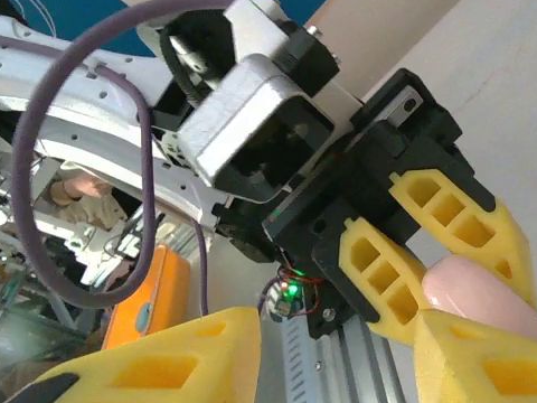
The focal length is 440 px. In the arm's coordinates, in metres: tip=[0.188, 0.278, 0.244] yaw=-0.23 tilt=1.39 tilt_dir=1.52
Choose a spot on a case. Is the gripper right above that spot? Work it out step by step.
Case: pixel (479, 296)
Spot straight below the gripper: below the picture
Error right in the picture ≈ 0.009 m
Error up in the picture ≈ 0.028 m
Picture right, in the arm's axes = (cos(yaw), sin(yaw)) = (cos(-0.23), sin(-0.23)) = (0.974, -0.228)
Picture up, in the arm's axes = (-sin(yaw), cos(yaw)) = (0.228, 0.974)
Move = error right × picture right + error up × picture up = 0.009 × (0.974, -0.228) + 0.028 × (0.228, 0.974) = (0.015, 0.025) m
Target = tip + move = (0.188, 0.278) + (0.015, 0.025) = (0.203, 0.303) m
Distance to move = √(0.015² + 0.025²) = 0.029 m
Lined up (within 0.02 m)? 0.029 ≥ 0.02, so no
